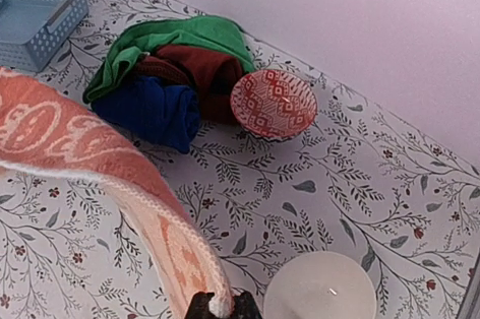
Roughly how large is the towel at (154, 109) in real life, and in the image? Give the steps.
Real size: about 13.1 cm
Opposite edges: (108, 94), (198, 124)
Apparent size = sqrt((198 - 108)^2 + (124 - 94)^2) = 95 px
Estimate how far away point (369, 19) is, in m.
0.435
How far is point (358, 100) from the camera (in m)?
0.528
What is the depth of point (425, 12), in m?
0.368
